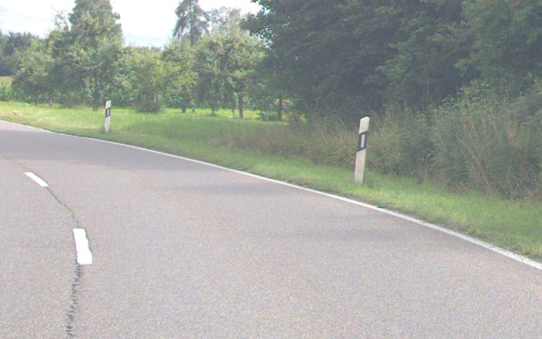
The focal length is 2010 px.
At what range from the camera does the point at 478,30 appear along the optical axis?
113 ft

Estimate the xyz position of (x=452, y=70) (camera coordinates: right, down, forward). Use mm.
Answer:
(3305, -1792, 36501)

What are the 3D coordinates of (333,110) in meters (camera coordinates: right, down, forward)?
(1.44, -1.35, 46.91)

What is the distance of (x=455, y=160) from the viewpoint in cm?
3065

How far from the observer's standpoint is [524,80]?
107ft

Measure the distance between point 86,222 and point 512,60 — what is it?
12.5 m

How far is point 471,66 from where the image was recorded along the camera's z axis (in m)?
33.4

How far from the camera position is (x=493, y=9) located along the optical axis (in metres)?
32.7

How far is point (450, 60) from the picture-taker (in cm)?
3621

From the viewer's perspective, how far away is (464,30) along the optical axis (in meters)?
36.8

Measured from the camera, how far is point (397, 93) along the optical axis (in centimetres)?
3996

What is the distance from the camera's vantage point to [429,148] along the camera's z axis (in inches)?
1242

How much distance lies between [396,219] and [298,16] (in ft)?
80.5

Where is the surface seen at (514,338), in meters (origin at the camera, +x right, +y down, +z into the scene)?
(1.49, 1.03, 12.29)

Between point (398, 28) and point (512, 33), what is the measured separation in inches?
242
